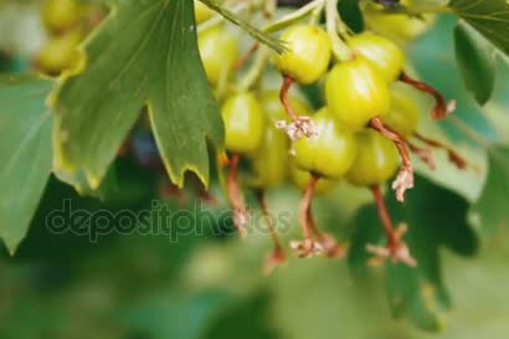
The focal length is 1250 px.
the camera and the bunch of fruit at (323, 133) less than 400 millimeters apart? (yes/no) Yes.
between the spot at pixel (5, 45) and the spot at pixel (180, 94) which is further from camera
Answer in a sentence. Between the spot at pixel (5, 45) and the spot at pixel (180, 94), the more distant from the lens is the spot at pixel (5, 45).
What's the camera depth reading for the ripening berry at (356, 93)? Answer in a sentence. The ripening berry at (356, 93) lies at roughly 183 millimeters from the camera.
From where this photo was taken, how far away is the spot at pixel (108, 85)? Answer in a sentence. The spot at pixel (108, 85) has a depth from the camera of 172 millimeters.
What distance is there between the ripening berry at (356, 93) and the bunch of fruit at (323, 133)? Answer in a sentence. From the ripening berry at (356, 93) to the bunch of fruit at (323, 133) it is 9 millimeters.
